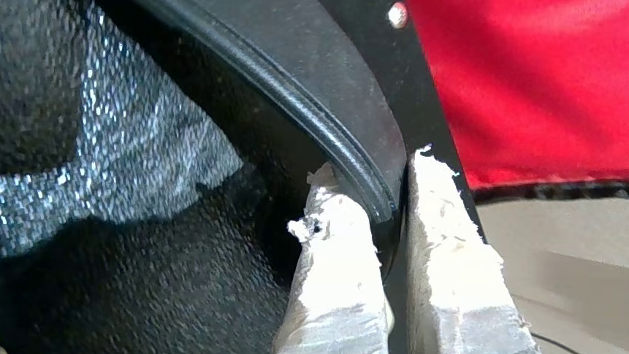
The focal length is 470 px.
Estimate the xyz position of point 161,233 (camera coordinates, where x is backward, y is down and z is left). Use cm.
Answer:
(-13.1, 1.6, 4.2)

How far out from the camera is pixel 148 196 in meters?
0.127

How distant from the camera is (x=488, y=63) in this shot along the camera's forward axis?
263 millimetres

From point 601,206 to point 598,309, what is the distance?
0.567 feet

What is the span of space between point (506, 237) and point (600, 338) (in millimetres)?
182

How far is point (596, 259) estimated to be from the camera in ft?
1.286

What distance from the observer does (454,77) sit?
0.273m

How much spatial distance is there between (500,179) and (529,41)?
0.323 ft

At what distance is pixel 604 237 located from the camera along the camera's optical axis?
365 millimetres

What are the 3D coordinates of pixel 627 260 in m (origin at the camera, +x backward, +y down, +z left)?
(-0.369, 0.070, -0.259)

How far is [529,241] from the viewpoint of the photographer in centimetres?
43.3

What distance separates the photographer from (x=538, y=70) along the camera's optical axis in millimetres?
256

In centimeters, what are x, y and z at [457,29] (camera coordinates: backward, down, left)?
(-25.4, -8.0, -7.7)

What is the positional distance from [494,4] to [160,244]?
0.203 meters

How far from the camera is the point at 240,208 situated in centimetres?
14.3

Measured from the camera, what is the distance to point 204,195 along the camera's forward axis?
0.444ft

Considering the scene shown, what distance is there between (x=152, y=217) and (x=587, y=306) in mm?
480
